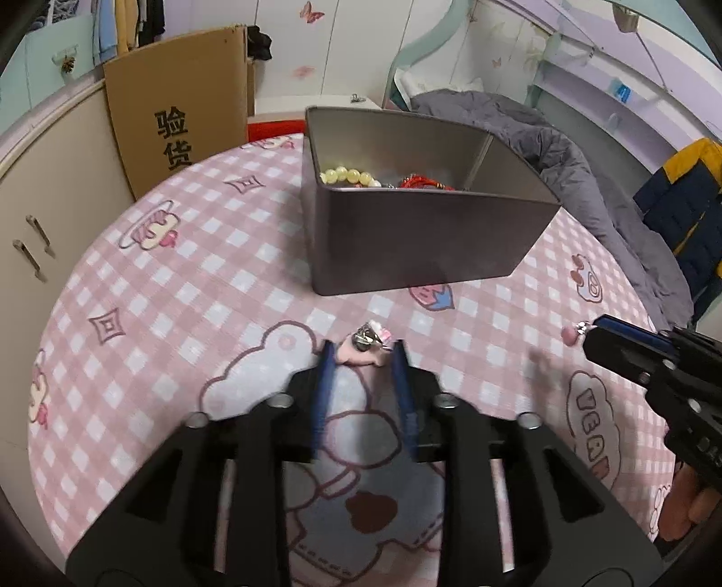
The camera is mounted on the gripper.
Need the closer of the point at (479, 429) and the point at (343, 354) to the camera.
(A) the point at (343, 354)
(B) the point at (479, 429)
Answer: B
how far away is the point at (509, 89) from the camera in this shot
(A) 57.4in
(B) 121.9in
Answer: A
Need depth of the point at (392, 337) from the camera.
(A) 5.5in
(B) 2.8in
Answer: A
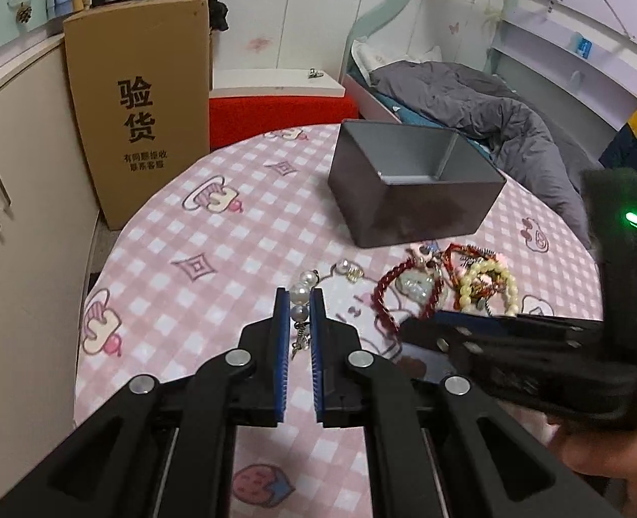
Need the closer of the point at (115, 155) and the point at (394, 50) to the camera.
(A) the point at (394, 50)
(B) the point at (115, 155)
Answer: B
how far away is the point at (259, 263) from the camera in this shot
(A) 13.8in
(B) 9.0in
Answer: B
Need depth of the point at (502, 58) from the camera.
(A) 18.6in
(B) 34.5in
(C) 63.9in
Answer: C
